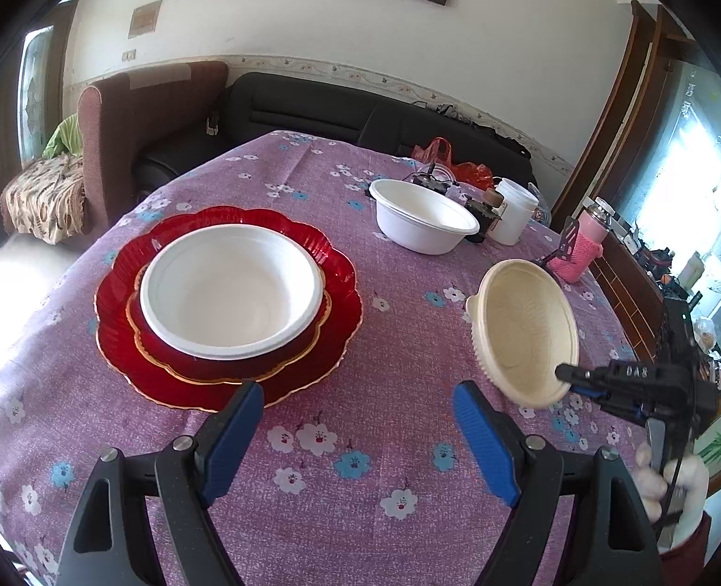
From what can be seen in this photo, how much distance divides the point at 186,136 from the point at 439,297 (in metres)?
1.448

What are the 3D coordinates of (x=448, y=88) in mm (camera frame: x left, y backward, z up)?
(-513, -1300, 1203)

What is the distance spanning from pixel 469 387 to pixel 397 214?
24.6 cm

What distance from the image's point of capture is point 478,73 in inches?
47.29

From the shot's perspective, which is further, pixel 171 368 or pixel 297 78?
pixel 297 78

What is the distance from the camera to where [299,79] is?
1.239m

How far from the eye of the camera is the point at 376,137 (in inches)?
50.97

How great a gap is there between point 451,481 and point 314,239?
233 millimetres

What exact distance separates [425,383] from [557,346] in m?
0.162

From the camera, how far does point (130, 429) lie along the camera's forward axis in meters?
0.126

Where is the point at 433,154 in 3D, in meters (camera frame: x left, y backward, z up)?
(-0.298, -1.057, 0.573)

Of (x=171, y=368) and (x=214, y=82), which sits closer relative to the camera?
(x=171, y=368)

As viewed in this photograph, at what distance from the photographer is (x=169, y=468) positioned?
0.186 ft

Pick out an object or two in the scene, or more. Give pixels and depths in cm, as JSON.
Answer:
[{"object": "purple flowered cloth", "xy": [397, 411], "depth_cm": 20.3}, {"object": "pink-sleeved bottle", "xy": [585, 253], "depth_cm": 42.6}, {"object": "cream bowl", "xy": [523, 336], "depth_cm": 26.3}, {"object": "white tub", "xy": [511, 216], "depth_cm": 44.9}, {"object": "smaller red plate", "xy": [151, 341], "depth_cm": 15.2}, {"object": "large red scalloped plate", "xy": [341, 313], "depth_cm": 20.8}]

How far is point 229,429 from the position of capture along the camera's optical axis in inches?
3.08

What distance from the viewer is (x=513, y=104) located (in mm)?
1283

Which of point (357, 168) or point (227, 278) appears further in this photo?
point (357, 168)

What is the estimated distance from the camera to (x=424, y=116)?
4.174 feet
